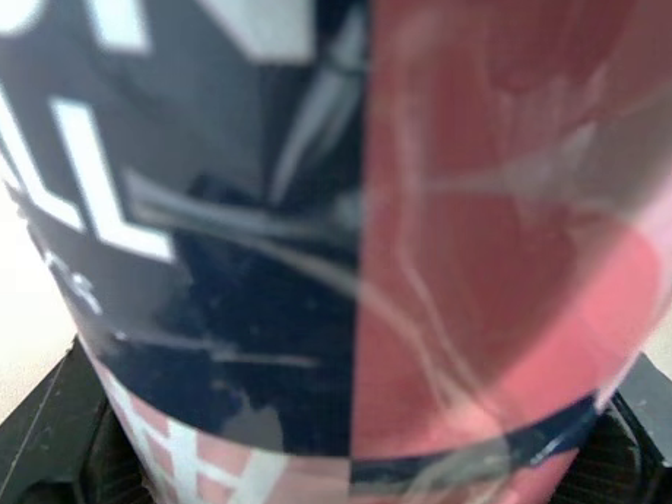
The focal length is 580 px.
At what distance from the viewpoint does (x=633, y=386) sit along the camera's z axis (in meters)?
0.068

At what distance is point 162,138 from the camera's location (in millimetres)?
36

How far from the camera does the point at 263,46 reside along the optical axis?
32 mm

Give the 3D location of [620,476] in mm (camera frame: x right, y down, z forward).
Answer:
(31, 25, 64)

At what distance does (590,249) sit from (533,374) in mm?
14

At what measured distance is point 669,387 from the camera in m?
0.068

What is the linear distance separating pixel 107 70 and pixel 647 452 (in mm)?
63

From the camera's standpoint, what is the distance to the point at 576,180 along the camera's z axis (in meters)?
0.040

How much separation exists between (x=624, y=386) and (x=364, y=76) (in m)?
0.054

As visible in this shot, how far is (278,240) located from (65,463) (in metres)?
0.038

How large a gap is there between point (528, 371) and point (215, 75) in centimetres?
3.7

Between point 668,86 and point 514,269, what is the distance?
0.051 feet

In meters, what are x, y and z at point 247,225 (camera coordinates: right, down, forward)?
(-0.006, -0.002, 0.039)

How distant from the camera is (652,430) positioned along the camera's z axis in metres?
0.063

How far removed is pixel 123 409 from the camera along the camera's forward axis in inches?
2.24

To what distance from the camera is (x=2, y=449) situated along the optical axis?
2.36 inches

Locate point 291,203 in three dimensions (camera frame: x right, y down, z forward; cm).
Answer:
(-0.3, -0.3, 3.8)

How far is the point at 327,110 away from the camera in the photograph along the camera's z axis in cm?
3.4
